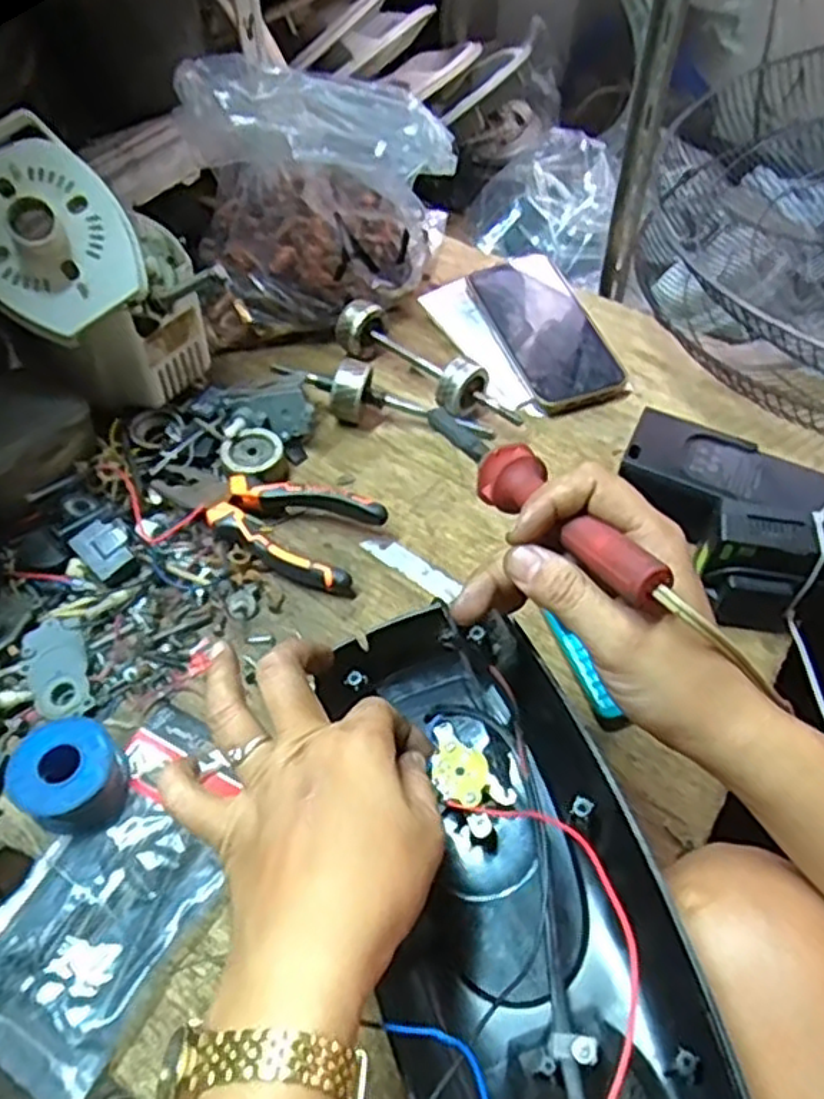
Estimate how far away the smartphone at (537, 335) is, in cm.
66.7
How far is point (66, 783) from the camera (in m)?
0.424
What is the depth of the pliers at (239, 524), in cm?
54.4
